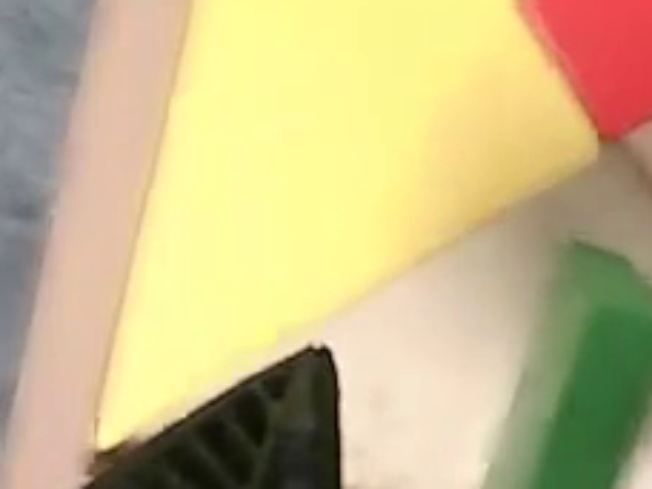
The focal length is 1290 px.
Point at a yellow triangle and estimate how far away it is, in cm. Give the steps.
Pixel: (373, 104)
Edge pixels: (190, 31), (588, 122)
Size in pixels = sqrt((588 - 190)^2 + (122 - 31)^2) = 408 px
True size: about 4.8 cm
Depth = focal length * true size / size in pixels = 1290 * 4.8 / 408 = 15.2 cm
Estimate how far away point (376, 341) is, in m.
0.16
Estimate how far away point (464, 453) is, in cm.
16.1
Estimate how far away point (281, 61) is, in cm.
15.0
